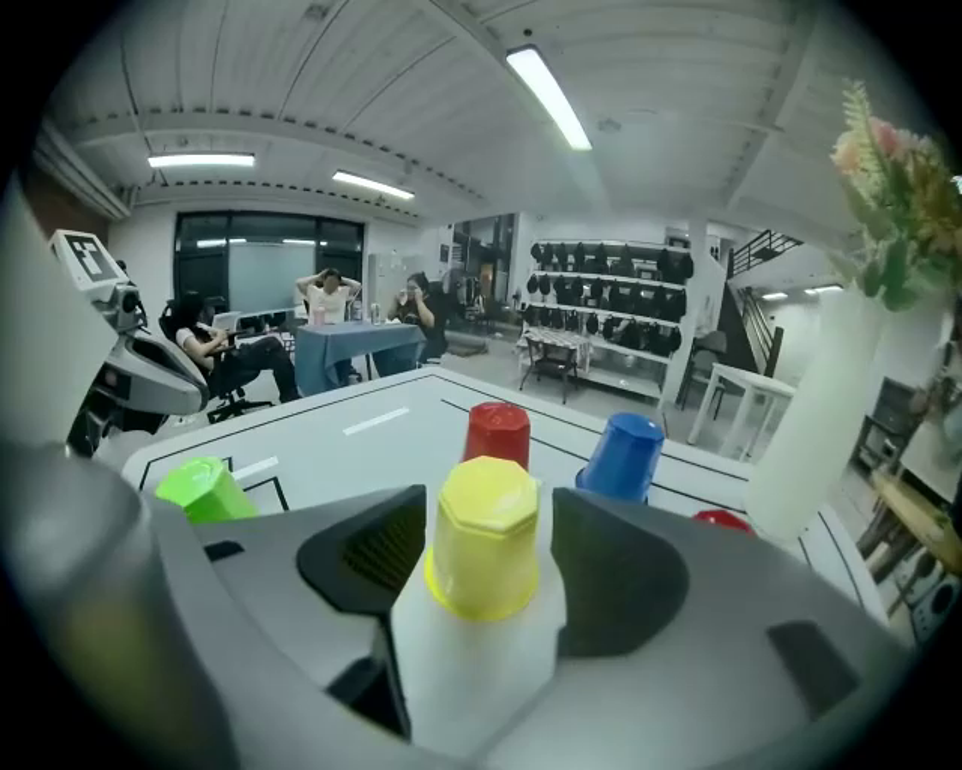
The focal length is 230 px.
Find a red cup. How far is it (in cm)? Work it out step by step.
Pixel: (499, 429)
Edges: (468, 430), (528, 438)
Size in the image = √((528 − 468)² + (438 − 430)²) = 61 px
True size ≈ 4.4 cm
Depth = focal length × true size / size in the image = 230 × 4.4 / 61 = 16.6 cm
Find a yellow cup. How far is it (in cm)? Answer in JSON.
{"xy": [478, 566], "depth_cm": 8.2}
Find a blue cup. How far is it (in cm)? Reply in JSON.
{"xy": [620, 469], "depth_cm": 16.2}
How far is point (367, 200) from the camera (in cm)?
346.7
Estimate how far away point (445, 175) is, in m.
2.736
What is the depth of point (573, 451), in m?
0.256
